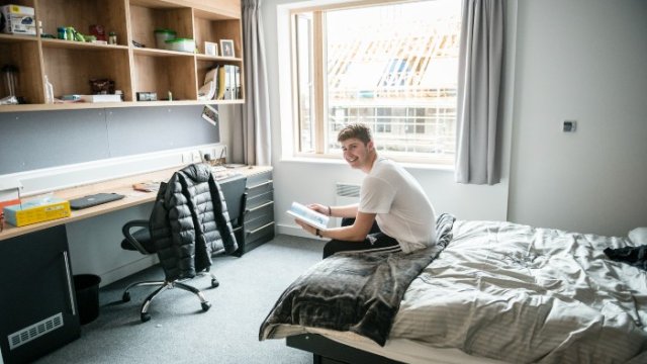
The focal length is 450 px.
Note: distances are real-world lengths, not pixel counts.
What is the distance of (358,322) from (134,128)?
2.51 metres

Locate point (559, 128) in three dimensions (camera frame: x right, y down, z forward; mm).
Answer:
(1734, -390, 3326)

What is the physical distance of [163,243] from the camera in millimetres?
2678

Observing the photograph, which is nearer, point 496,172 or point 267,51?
point 496,172

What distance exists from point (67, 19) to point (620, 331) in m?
3.44

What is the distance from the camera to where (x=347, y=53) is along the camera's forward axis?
4.32 meters

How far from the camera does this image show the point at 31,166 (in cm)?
289

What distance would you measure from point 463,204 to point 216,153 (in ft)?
7.60

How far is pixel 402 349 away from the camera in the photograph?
1849mm

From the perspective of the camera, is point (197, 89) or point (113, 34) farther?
point (197, 89)

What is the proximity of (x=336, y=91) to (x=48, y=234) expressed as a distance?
2.82 meters

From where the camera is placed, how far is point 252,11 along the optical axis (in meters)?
4.18

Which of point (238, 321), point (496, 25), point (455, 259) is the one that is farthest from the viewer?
point (496, 25)

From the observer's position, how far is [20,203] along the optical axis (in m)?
2.40

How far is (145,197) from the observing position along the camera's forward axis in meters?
2.93

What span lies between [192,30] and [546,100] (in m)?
2.74

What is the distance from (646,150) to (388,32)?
2.23 m

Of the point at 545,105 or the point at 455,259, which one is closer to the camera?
the point at 455,259

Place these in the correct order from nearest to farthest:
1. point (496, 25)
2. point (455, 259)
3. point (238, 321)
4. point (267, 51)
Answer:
point (455, 259) < point (238, 321) < point (496, 25) < point (267, 51)

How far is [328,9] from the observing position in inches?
166

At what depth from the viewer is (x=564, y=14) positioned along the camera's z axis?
3191 mm

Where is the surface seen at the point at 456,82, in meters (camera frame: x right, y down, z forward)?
(1.10, -0.83, 3.76)

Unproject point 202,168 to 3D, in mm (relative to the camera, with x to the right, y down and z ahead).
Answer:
(-776, -88, 2908)
